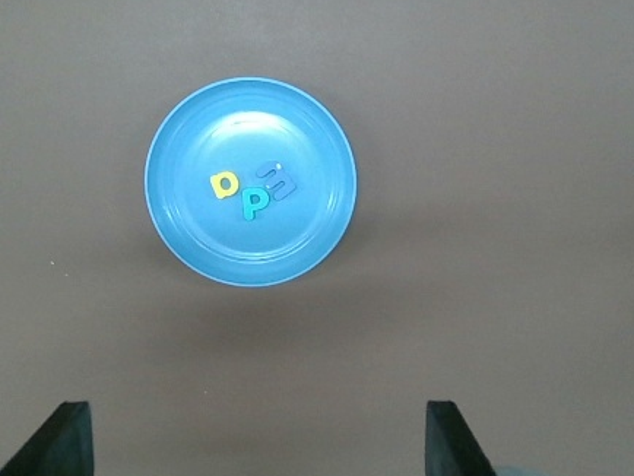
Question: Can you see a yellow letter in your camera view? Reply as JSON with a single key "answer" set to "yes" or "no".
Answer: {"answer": "yes"}

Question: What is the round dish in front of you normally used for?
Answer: It is a plate, normally used for serving or holding food.

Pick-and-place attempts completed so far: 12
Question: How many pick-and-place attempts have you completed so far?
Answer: I have completed 12 pick-and-place attempts so far.

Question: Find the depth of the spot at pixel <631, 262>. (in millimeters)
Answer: 596

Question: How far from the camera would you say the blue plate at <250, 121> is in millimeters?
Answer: 532

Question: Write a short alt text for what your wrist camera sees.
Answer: A blue plate holding a few colourful letter shapes sits on a plain grey-brown surface, with dark gripper fingers at the bottom edge.

